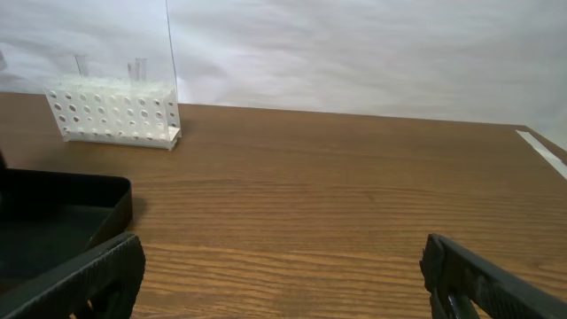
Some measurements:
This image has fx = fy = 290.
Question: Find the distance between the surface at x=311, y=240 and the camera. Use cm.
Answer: roughly 32.8 centimeters

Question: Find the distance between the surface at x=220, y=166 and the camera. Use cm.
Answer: roughly 44.0 centimeters

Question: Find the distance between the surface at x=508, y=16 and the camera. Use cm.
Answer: roughly 53.5 centimeters

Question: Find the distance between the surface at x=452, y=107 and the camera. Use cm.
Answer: roughly 63.5 centimeters

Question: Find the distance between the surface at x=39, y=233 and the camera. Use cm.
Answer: roughly 30.6 centimeters

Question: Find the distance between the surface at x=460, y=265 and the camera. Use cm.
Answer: roughly 7.9 centimeters

